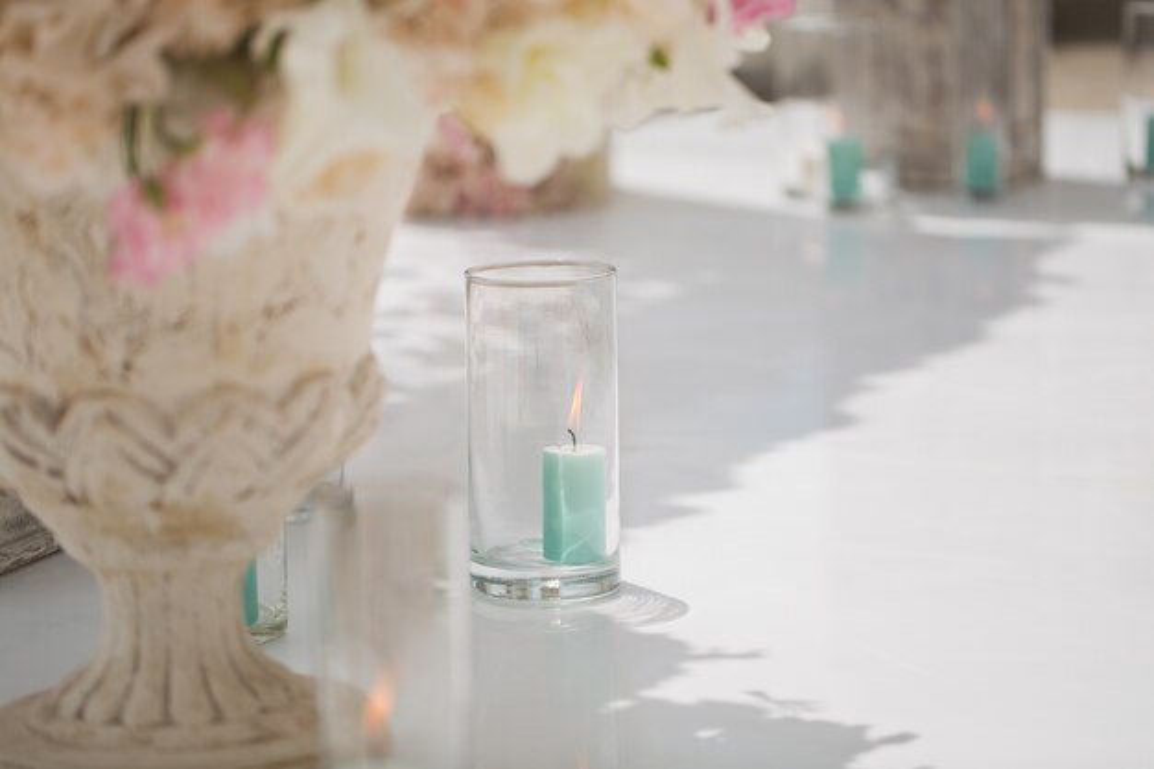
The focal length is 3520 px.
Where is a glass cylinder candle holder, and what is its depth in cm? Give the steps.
Pixel: (544, 428)
Edges: (541, 262), (544, 598)
Apparent size = √((544 − 541)² + (598 − 262)²) = 336 px
Real size ≈ 17.1 cm
Depth = focal length × real size / apparent size = 3520 × 17.1 / 336 = 179.1 cm
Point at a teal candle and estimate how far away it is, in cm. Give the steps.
Pixel: (574, 504)
Edges: (572, 445), (574, 563)
Apparent size = √((574 − 572)² + (563 − 445)²) = 118 px
Real size ≈ 6.0 cm
Depth = focal length × real size / apparent size = 3520 × 6.0 / 118 = 179.0 cm
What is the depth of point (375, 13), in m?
1.335
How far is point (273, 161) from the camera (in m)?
1.345
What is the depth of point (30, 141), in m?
1.343
